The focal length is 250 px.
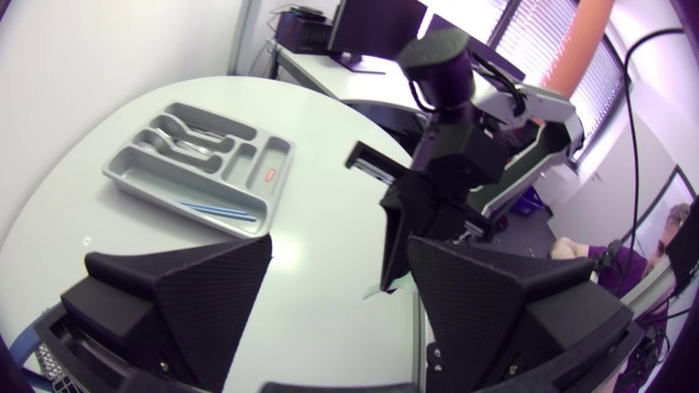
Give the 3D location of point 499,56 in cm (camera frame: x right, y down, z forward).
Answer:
(115.0, -87.3, 134.3)

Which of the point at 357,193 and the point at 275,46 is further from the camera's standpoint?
the point at 275,46

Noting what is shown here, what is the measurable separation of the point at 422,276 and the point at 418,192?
0.359ft

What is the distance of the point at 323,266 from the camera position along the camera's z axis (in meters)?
0.418

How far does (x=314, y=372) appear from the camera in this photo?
0.277 metres

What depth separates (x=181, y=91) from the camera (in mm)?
645

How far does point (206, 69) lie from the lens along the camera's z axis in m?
0.960

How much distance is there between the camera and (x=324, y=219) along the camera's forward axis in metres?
0.495

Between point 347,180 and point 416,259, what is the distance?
0.511 m

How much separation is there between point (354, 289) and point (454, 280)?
37.5 cm

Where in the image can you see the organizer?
(123, 176)

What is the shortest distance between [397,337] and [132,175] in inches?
23.68

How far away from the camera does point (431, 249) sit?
0.083 meters

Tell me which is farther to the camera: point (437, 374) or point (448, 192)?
point (437, 374)

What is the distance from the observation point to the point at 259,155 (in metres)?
0.503

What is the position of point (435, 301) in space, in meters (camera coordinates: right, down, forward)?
(0.035, 0.045, 0.077)

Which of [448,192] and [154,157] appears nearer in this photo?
[448,192]

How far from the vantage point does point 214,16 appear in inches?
31.52
